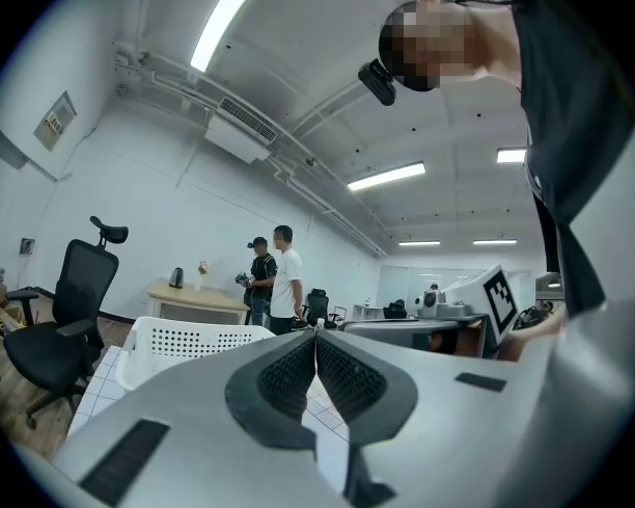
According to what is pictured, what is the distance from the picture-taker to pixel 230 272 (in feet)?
7.73

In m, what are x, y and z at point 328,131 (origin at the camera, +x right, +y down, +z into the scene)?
(0.194, -2.091, 2.260)

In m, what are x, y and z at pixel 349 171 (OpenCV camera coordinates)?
(0.702, -1.808, 3.179)

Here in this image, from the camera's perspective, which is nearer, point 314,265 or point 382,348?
point 382,348

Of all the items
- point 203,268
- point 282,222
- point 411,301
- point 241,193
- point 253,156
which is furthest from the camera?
point 411,301

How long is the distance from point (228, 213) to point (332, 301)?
328.5 cm

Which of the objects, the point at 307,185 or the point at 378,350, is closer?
the point at 378,350

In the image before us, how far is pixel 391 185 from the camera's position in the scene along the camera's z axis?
3302 mm

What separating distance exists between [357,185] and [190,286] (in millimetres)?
2893

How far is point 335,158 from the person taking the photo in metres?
2.85

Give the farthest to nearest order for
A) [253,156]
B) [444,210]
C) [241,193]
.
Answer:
1. [444,210]
2. [241,193]
3. [253,156]

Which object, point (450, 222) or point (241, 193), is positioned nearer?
point (241, 193)

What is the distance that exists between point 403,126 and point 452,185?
1.92m

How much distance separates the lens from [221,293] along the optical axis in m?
1.89

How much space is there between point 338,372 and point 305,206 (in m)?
3.61

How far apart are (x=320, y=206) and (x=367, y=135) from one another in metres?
1.63

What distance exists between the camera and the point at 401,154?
7.885ft

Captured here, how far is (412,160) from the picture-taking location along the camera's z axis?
2464mm

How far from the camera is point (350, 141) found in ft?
7.88

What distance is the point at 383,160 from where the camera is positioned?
265.9cm

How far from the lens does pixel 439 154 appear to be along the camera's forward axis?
2.12 m

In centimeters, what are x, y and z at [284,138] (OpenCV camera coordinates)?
(-54.6, -194.9, 225.4)

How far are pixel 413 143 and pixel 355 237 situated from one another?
111.48 inches
